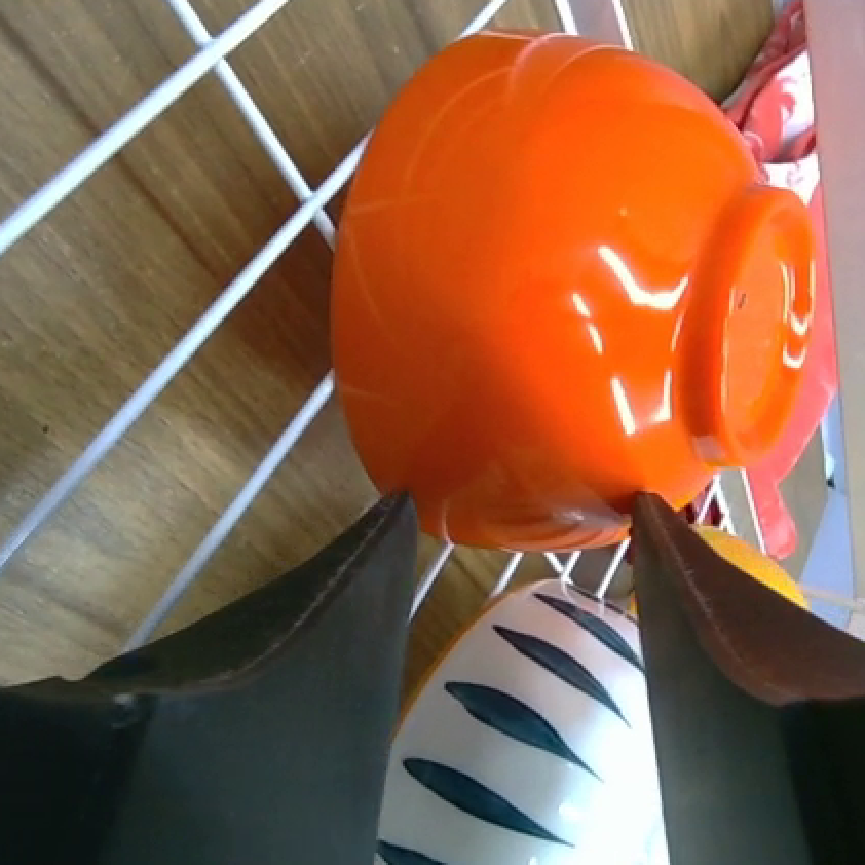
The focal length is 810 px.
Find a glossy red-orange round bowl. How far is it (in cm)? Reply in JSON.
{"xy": [574, 288], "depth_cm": 12.4}
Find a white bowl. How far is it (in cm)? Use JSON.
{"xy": [522, 771], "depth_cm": 15.8}
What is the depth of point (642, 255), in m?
0.127
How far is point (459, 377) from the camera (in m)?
0.128
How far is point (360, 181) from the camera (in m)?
0.135
